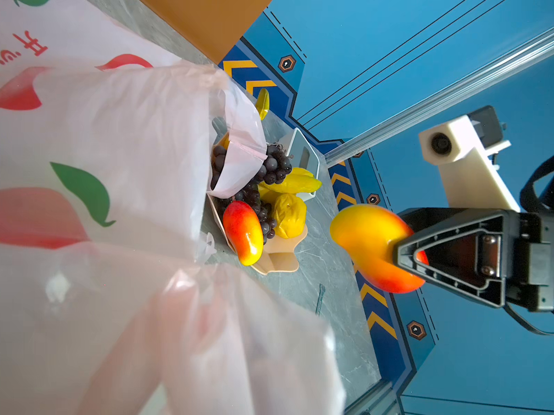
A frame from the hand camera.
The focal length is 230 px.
Q: Nearer to camera: the red-yellow mango at [372, 245], or pixel [243, 60]?
A: The red-yellow mango at [372, 245]
Q: Tell me the distance between the camera and pixel [369, 55].
A: 0.64 m
Q: Tell me the distance between the camera and pixel [301, 55].
A: 0.61 m
Q: What's the depth to pixel [476, 258]?
A: 0.19 m
Q: What distance is there between the red-yellow mango at [372, 245] and pixel [476, 258]?
A: 0.08 m
Q: Is the separation between pixel [392, 159] and the camera under 1.1 m? Answer yes or no.
A: Yes
Q: Give an estimate of the distance between pixel [501, 260] and pixel [369, 55].
A: 0.62 m
Q: Where along the depth axis is pixel [501, 260], counting from the camera?
A: 0.19 m
